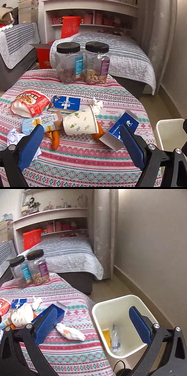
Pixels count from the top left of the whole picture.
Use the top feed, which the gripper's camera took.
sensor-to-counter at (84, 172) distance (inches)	8.1
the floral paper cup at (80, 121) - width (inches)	3.3
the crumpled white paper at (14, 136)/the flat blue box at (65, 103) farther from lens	flat blue box
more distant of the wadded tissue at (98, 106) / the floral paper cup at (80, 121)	wadded tissue
